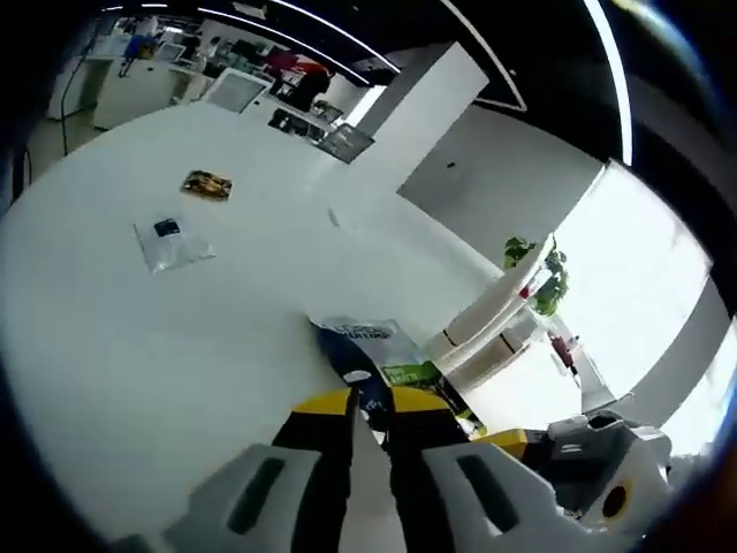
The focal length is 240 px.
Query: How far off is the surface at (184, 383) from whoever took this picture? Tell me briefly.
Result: In this image, the depth of the surface at (184, 383) is roughly 3.7 inches.
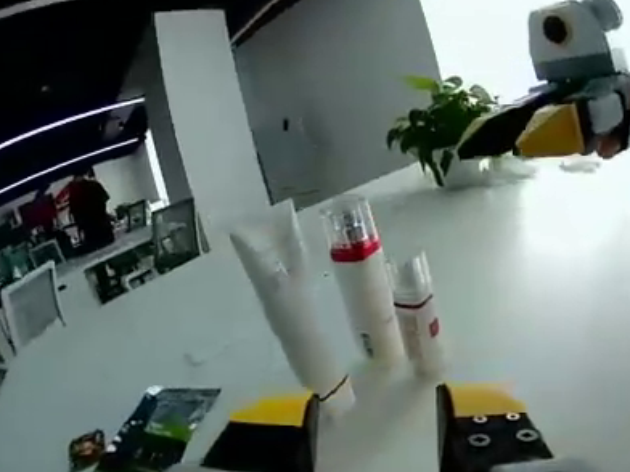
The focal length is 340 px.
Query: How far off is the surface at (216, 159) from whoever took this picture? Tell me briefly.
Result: In this image, the depth of the surface at (216, 159) is roughly 108.0 inches.
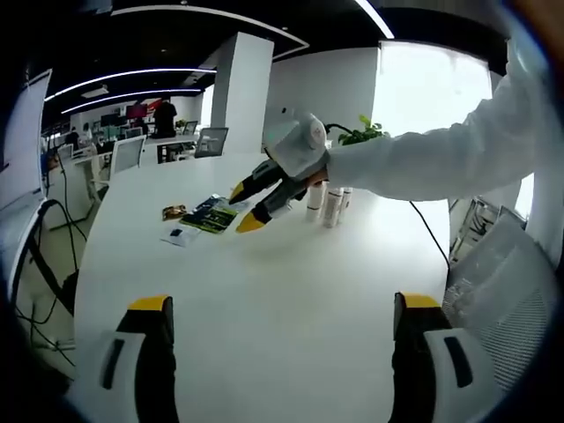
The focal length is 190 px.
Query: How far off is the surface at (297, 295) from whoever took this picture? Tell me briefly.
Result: In this image, the depth of the surface at (297, 295) is roughly 9.4 inches.
